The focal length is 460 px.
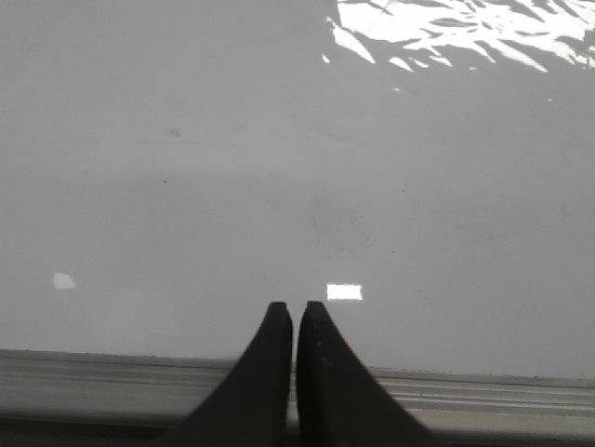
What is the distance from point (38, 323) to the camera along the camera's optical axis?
0.15 meters

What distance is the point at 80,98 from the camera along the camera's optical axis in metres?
0.17

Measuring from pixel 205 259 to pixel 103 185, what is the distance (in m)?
0.04

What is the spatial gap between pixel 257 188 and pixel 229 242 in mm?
22

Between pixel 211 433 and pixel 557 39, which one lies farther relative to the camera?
pixel 557 39

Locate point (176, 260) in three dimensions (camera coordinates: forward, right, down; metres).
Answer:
(0.159, -0.042, 0.019)

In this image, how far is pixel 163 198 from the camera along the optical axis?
163 mm

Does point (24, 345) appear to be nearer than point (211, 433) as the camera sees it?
No

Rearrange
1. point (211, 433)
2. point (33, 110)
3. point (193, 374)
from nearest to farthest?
point (211, 433) → point (193, 374) → point (33, 110)

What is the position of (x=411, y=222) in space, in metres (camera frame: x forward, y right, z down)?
(0.162, 0.040, 0.006)

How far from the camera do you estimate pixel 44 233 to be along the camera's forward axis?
160mm

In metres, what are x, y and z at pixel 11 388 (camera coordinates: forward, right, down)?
(0.138, -0.086, 0.055)

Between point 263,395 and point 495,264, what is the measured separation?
11.5 centimetres

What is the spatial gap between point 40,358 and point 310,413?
0.347 ft

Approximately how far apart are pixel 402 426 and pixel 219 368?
9.5 cm

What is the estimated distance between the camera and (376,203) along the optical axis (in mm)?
163

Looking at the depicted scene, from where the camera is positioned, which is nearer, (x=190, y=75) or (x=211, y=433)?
(x=211, y=433)

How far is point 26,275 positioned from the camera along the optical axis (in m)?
0.16

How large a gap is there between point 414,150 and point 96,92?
0.12 meters

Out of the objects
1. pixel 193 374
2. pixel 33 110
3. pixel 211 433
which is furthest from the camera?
pixel 33 110

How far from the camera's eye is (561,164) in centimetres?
16.5

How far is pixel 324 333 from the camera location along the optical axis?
9.4 cm

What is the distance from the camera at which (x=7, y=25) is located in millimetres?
171
